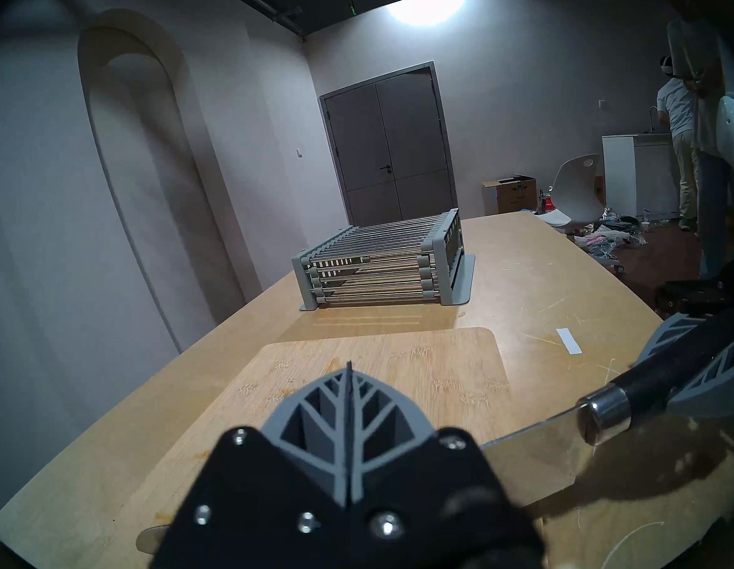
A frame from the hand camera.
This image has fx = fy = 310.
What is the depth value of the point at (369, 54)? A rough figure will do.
About 369 centimeters
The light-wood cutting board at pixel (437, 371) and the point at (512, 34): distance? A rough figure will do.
About 461 centimeters
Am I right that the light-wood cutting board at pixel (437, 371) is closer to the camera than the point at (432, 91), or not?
Yes
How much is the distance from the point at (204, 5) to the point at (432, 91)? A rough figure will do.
About 278 centimeters
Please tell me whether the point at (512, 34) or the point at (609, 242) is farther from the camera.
The point at (512, 34)
